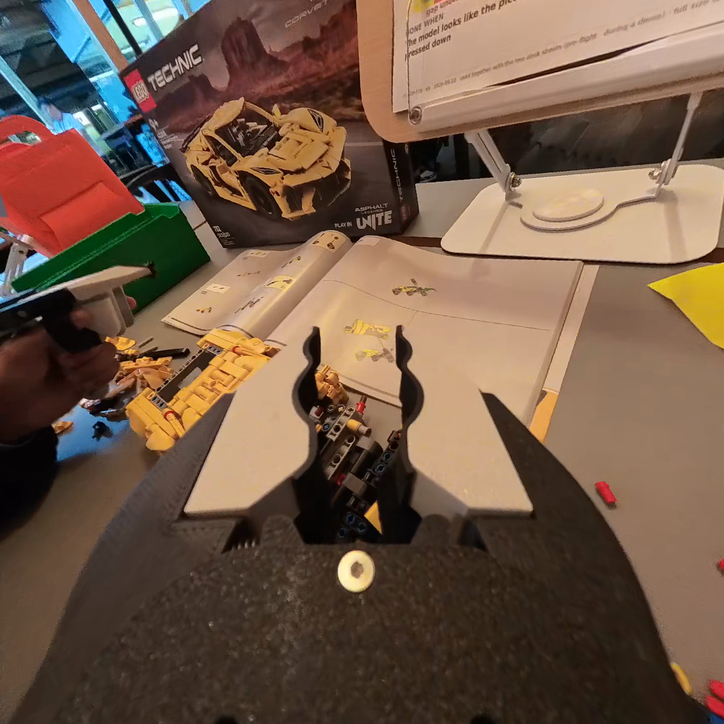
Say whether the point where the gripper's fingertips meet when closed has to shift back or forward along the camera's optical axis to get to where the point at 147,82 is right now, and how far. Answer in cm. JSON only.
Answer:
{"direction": "forward", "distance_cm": 26.0}

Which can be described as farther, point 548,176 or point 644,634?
point 548,176

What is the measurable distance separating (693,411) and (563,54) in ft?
0.746

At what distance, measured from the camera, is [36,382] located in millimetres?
293

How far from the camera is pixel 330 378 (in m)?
0.232

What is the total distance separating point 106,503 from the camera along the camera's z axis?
264 millimetres

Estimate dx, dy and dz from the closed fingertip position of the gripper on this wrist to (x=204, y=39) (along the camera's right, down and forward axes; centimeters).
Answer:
(-17.7, -34.8, 18.9)

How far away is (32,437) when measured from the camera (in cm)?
31.4

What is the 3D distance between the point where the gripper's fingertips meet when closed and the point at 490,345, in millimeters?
136

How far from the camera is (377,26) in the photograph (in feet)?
0.843

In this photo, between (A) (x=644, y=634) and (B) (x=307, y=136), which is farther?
(B) (x=307, y=136)

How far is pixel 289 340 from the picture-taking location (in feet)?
0.951

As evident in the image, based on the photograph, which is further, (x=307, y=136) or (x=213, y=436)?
(x=307, y=136)

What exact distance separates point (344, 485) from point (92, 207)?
1.133 m

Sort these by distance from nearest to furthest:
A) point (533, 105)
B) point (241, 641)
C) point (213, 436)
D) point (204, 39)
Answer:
point (241, 641), point (213, 436), point (533, 105), point (204, 39)

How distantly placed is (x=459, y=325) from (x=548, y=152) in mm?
2364

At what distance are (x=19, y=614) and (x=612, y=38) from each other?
53.9cm

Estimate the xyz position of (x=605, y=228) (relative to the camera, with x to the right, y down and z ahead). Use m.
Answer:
(0.228, -0.125, 0.285)

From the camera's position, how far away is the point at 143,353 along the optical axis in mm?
414

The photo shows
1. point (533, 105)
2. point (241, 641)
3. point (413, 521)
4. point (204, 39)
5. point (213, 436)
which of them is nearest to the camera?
point (241, 641)

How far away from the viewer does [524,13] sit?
0.194m

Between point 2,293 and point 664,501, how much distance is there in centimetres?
137.1

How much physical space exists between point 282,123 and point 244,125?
61 mm

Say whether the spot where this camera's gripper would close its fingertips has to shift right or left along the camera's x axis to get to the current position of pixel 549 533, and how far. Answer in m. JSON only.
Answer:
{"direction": "right", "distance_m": 0.037}

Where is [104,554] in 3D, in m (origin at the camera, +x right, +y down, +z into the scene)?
(-0.047, 0.035, 0.055)

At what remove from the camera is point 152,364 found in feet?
1.259

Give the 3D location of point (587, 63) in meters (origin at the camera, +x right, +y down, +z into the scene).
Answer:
(0.138, -0.182, 0.186)
